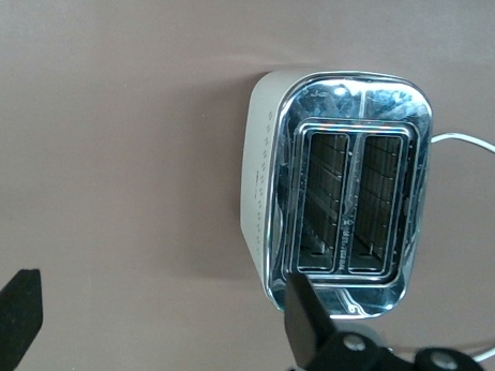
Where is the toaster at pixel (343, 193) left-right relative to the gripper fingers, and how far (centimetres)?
right: 16.0cm
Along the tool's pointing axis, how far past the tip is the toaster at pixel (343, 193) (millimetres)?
242mm
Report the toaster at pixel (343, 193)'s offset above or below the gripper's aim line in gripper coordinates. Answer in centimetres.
down: 3.1cm
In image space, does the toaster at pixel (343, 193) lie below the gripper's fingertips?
no
